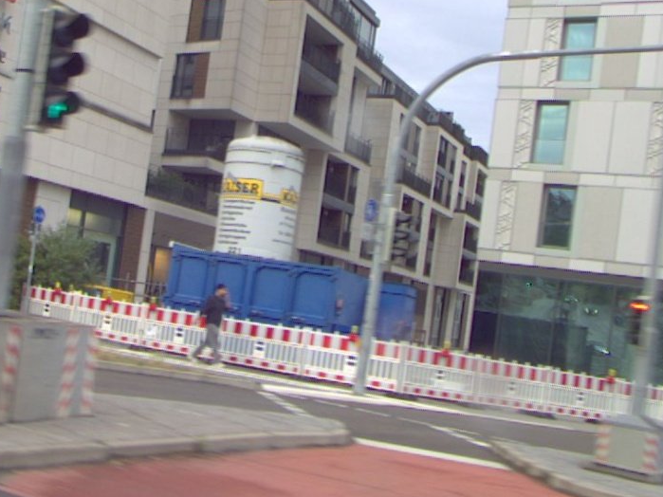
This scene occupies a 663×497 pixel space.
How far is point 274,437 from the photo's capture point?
8.60 metres

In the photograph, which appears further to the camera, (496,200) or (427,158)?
(427,158)

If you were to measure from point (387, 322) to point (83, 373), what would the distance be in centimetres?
1434

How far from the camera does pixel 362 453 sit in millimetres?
9379

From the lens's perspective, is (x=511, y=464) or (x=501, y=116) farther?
(x=501, y=116)

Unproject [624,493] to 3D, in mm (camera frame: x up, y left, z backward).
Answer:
(-2159, -2629, -9071)

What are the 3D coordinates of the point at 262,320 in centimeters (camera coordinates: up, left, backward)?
(-162, 168, -2198)

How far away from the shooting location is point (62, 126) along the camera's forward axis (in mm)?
7209

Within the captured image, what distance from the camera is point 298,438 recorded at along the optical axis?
8.82 meters

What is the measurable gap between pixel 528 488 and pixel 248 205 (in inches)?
772

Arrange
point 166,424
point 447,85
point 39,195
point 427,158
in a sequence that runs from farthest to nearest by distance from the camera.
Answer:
1. point 427,158
2. point 39,195
3. point 447,85
4. point 166,424

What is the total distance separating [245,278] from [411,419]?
822 cm

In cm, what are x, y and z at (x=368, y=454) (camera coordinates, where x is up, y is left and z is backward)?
(-196, -33, -940)

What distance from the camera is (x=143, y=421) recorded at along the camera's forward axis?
813cm

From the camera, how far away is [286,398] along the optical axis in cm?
1487

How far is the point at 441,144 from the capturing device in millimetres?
81024

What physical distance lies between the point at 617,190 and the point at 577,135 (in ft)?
7.61

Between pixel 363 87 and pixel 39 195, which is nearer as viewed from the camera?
pixel 39 195

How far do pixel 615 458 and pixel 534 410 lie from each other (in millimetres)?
11524

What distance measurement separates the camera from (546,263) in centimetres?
3440

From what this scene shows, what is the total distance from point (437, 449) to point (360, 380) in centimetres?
594

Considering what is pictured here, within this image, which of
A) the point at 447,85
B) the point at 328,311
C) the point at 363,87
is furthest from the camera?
the point at 363,87

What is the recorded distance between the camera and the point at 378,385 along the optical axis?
62.8 feet
